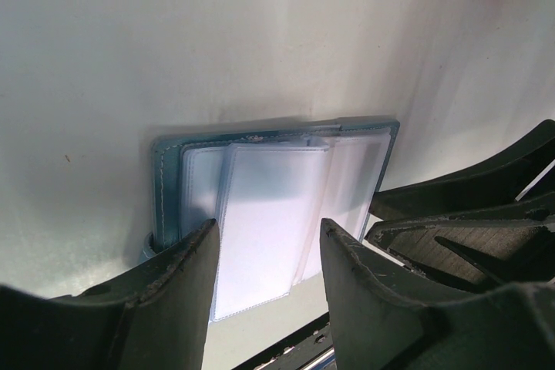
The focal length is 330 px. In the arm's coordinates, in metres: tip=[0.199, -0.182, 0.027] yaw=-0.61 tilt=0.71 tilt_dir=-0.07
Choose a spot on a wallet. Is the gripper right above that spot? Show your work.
Wallet: at (268, 181)
Spot straight below the gripper: (255, 215)
Offset right in the picture: about 0.007 m
Offset up in the picture: about 0.016 m
Picture right, in the arm's axes = (cos(yaw), sin(yaw)) = (cos(-0.61), sin(-0.61)) = (0.820, -0.573)
Picture up, in the arm's axes = (-sin(yaw), cos(yaw)) = (0.573, 0.820)
Move = offset right * picture right + offset up * picture up = 0.007 * (0.820, -0.573) + 0.016 * (0.573, 0.820) = (0.015, 0.009) m
Goal = tip + move = (0.199, -0.182) + (0.015, 0.009) = (0.214, -0.173) m
Distance to move = sqrt(0.015^2 + 0.009^2) = 0.017 m
Lined up (within 0.02 m)? 0.017 < 0.02, so yes
